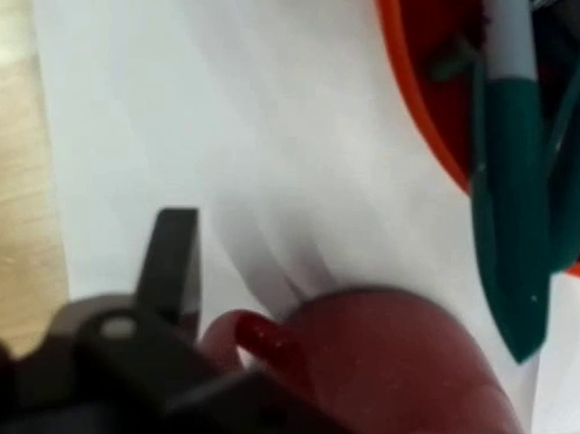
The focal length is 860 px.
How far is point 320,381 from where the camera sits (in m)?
0.236

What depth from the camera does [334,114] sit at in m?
0.244

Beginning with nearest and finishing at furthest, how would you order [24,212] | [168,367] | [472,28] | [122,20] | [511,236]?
1. [168,367]
2. [511,236]
3. [472,28]
4. [122,20]
5. [24,212]

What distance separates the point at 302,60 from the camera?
0.773 feet

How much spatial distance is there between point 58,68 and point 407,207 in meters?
0.109

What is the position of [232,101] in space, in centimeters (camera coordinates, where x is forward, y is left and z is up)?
(24.0, 1.6, 3.3)

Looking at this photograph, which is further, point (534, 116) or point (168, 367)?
point (534, 116)

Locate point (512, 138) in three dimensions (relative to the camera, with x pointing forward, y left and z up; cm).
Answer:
(15.8, -4.1, 1.5)

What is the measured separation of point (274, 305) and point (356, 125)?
2.51 inches

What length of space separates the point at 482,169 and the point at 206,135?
0.105 m

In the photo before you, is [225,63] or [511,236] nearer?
[511,236]

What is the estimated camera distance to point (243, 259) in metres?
0.262

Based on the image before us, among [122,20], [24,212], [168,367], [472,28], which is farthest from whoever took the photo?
[24,212]

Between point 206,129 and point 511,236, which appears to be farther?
point 206,129

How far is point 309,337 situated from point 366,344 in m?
0.019

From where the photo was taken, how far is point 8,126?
23.8 centimetres

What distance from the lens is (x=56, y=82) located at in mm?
234

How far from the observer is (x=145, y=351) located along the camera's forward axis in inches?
4.34

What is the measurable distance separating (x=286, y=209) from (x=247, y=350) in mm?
43

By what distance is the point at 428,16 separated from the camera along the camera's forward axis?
181 mm

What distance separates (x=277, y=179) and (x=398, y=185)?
0.119ft

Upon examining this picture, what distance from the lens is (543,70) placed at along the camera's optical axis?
0.179 m

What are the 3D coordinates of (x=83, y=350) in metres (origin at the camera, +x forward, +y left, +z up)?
(0.110, 0.026, -0.017)
